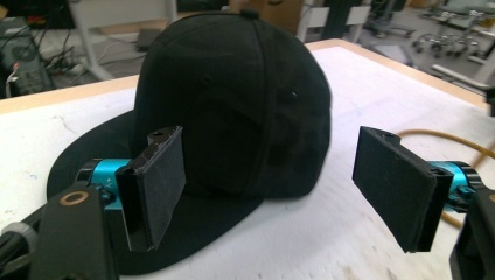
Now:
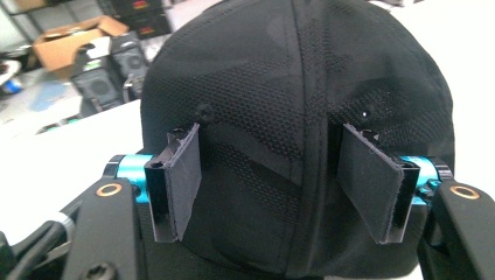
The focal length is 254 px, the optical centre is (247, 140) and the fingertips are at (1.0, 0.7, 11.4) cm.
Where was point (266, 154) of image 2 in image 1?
[242, 105]
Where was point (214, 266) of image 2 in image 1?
[190, 198]
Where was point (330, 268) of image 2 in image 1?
[269, 188]
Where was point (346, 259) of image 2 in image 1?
[278, 181]
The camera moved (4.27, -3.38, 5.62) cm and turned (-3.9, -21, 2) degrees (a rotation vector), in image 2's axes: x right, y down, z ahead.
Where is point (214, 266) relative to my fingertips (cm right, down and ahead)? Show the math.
In image 1: (190, 198)
Lens distortion: small
With the camera's turn undone = (190, 198) rotated by (3.9, 21, -2) degrees = (286, 180)
Disparity in y = 180 - 266 = -86 px
Pixels from centre = 180 - 140 = 40 px
Depth = (focal length · move down - pixels from centre · move ahead) / disparity = (254 · (-3.38) - 40 · 5.62) / (-86) = (-858.52 - 224.8) / (-86) = -1083.32 / (-86) = 12.6 cm
Right of the camera = (x - centre x) · depth / focal length = (214 - 247) · 12.6 / 254 = -1.6 cm
Down from the camera = (y - centre y) · depth / focal length = (266 - 140) · 12.6 / 254 = 6.3 cm
From the fingertips = (right, down, depth) - fingertips = (-1.6, 6.3, 12.6) - (1.0, 0.7, 11.4) = (-2.6, 5.6, 1.2) cm
If I closed now, would that point be between the fingertips? no
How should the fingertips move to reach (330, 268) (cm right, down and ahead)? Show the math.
In image 1: (269, 188)
Lens distortion: small
With the camera's turn undone = (269, 188) rotated by (3.9, 21, -2) degrees = (371, 172)
Disparity in y = 172 - 268 = -96 px
Pixels from centre = 172 - 140 = 32 px
Depth = (focal length · move down - pixels from centre · move ahead) / disparity = (254 · (-3.38) - 32 · 5.62) / (-96) = (-858.52 - 179.84) / (-96) = -1038.36 / (-96) = 10.8 cm
Right of the camera = (x - centre x) · depth / focal length = (330 - 247) · 10.8 / 254 = 3.5 cm
Down from the camera = (y - centre y) · depth / focal length = (268 - 140) · 10.8 / 254 = 5.4 cm
From the fingertips = (right, down, depth) - fingertips = (3.5, 5.4, 10.8) - (1.0, 0.7, 11.4) = (2.5, 4.7, -0.6) cm
If I closed now, would that point be between the fingertips? no
